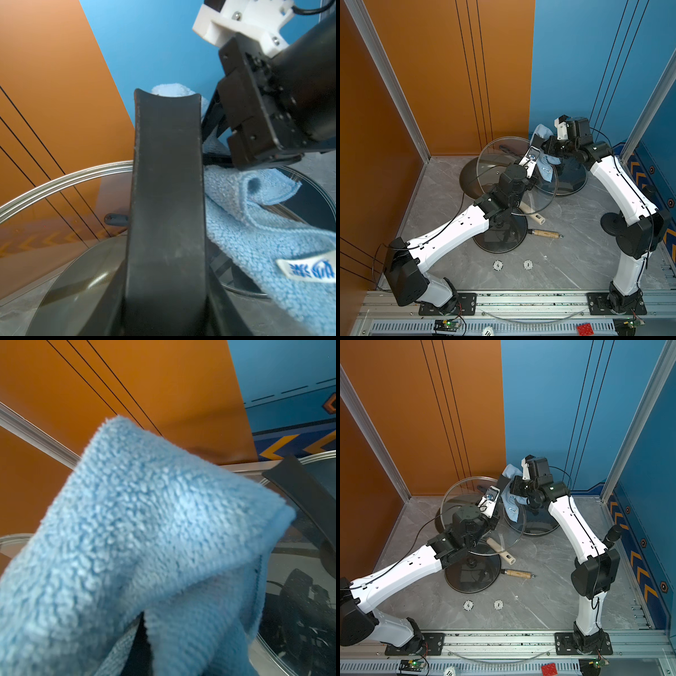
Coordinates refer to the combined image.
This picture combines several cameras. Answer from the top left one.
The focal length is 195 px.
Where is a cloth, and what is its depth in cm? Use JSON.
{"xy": [270, 238], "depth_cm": 12.7}
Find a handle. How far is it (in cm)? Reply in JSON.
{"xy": [116, 220], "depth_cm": 47.7}
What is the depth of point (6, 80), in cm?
37.4
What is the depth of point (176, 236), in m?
0.073
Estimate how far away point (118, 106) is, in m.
0.462
